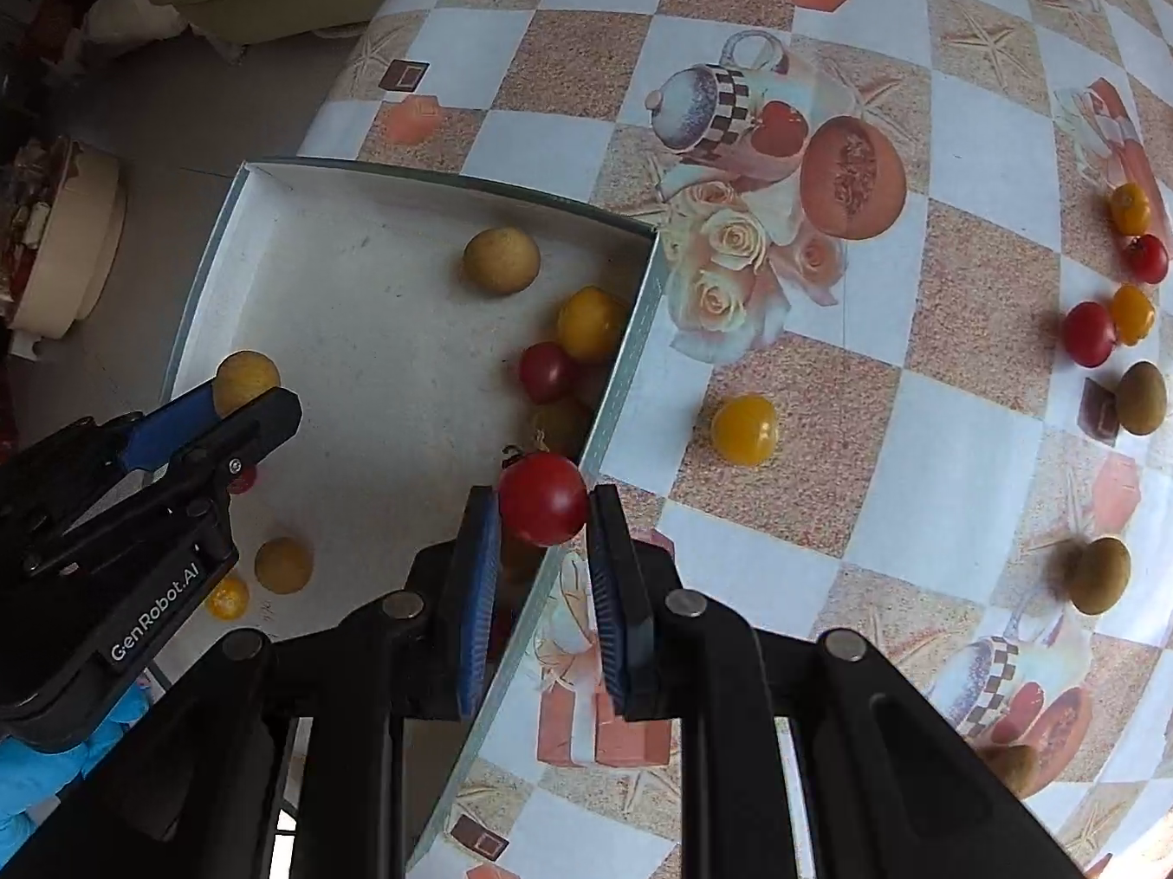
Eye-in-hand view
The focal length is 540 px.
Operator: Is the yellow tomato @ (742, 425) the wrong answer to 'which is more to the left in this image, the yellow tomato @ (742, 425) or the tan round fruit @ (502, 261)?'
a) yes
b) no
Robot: a
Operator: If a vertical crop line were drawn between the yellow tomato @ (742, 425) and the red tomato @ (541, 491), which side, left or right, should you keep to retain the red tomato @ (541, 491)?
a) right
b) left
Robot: b
